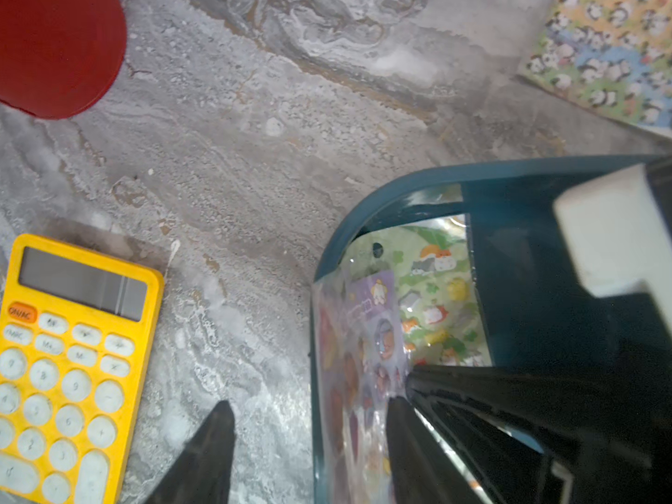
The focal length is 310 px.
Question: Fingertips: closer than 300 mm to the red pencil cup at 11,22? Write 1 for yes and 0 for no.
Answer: 1

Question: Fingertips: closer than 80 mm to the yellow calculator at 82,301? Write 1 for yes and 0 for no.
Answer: 0

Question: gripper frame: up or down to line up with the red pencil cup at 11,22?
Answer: up

